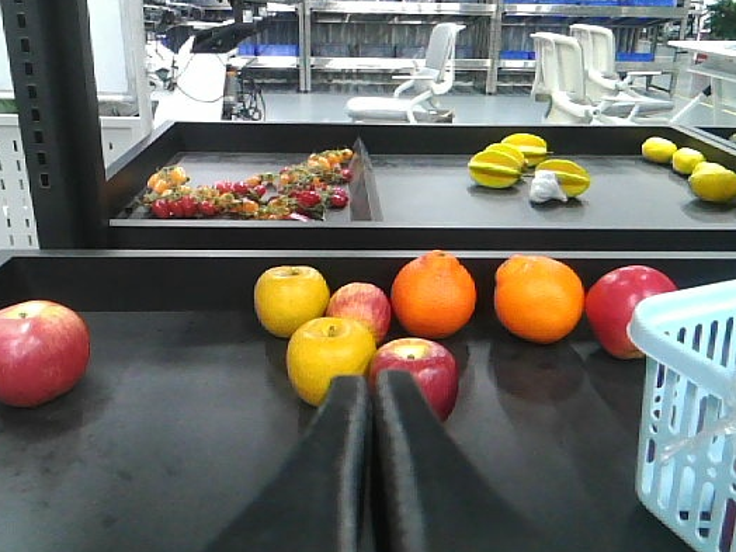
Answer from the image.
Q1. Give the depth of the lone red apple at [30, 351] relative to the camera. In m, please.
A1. roughly 0.59 meters

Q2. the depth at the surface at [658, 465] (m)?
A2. roughly 0.49 meters

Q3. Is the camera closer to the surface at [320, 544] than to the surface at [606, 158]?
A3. yes

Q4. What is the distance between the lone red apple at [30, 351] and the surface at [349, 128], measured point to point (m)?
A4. roughly 1.07 meters

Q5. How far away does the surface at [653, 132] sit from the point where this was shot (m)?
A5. roughly 1.59 meters

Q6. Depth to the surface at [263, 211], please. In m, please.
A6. roughly 1.10 meters

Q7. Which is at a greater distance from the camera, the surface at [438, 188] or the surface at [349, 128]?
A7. the surface at [349, 128]

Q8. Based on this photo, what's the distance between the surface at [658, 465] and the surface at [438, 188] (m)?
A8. roughly 0.90 meters

